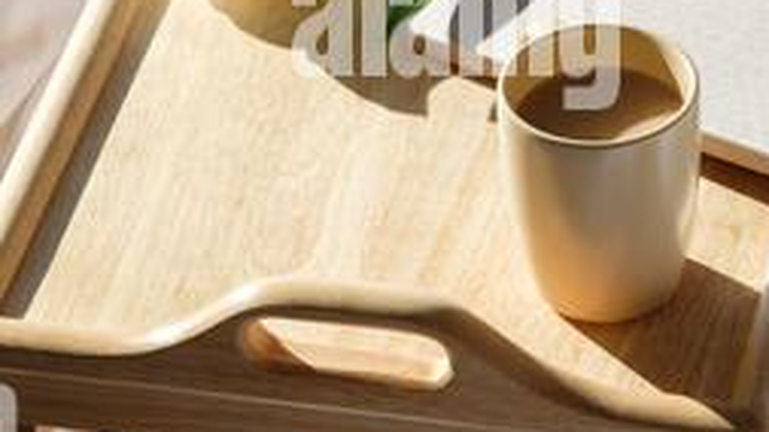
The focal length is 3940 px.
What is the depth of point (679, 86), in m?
1.48
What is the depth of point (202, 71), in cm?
162.3
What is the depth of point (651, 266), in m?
1.48
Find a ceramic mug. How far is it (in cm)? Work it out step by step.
Pixel: (606, 177)
Edge pixels: (594, 25), (612, 320)
Apparent span = √((612 - 594)² + (320 - 25)²) = 296 px
Real span ≈ 11.0 cm
Depth = focal length · real span / apparent span = 3940 · 11.0 / 296 = 146.4 cm
